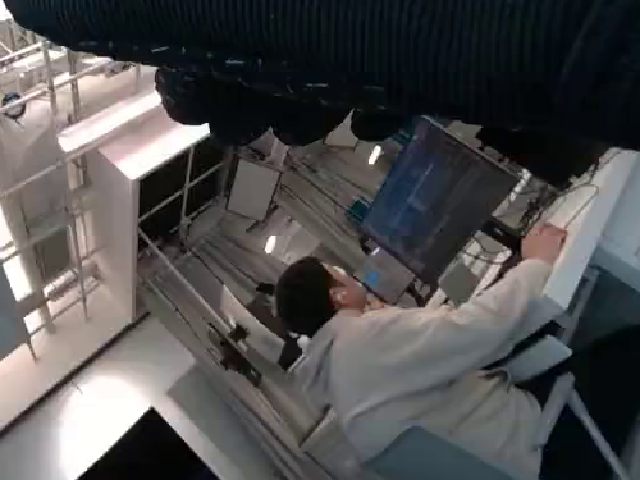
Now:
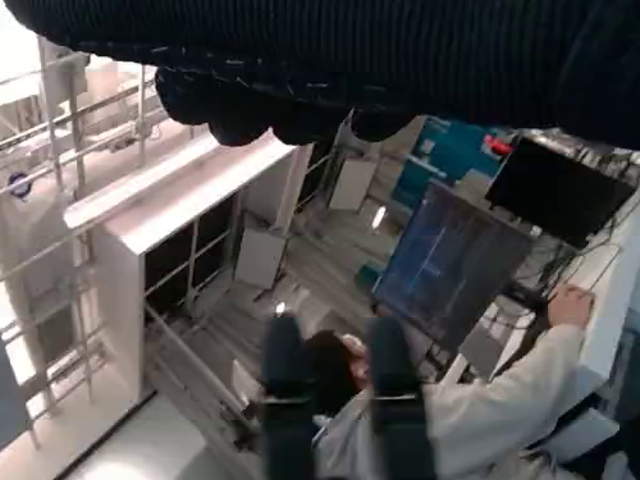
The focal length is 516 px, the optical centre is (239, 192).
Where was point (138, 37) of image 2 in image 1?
on the gripper
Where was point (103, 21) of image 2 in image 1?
on the gripper
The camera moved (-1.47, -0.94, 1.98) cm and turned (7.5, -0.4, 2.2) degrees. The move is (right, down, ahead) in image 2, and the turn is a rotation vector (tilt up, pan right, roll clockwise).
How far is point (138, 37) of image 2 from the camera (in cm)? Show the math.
In image 1: it moves with the camera, so can't triangulate
Depth by eye ≈ 7.6 cm
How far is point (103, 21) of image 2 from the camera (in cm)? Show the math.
In image 1: it moves with the camera, so can't triangulate
Depth by eye ≈ 7.5 cm
